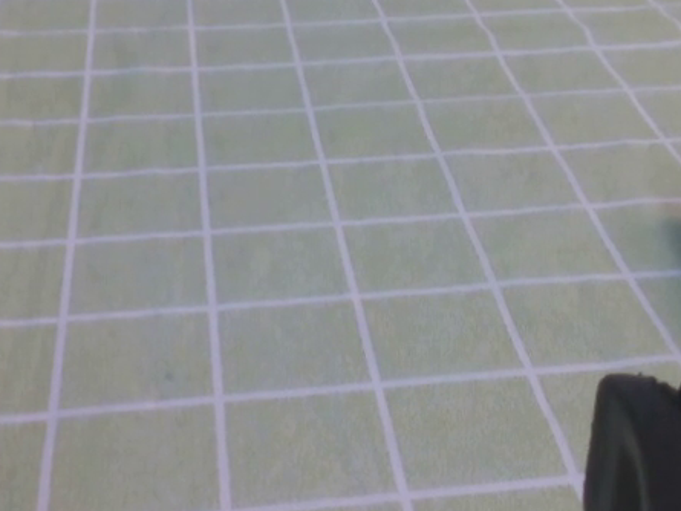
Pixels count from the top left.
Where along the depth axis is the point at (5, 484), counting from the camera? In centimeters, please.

Its depth is about 25.1 centimeters.

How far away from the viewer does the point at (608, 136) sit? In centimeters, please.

Estimated at 38.8 centimeters.

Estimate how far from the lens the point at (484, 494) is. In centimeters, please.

About 25.4 centimeters from the camera.

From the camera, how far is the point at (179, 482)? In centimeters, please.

Looks like 25.3 centimeters.

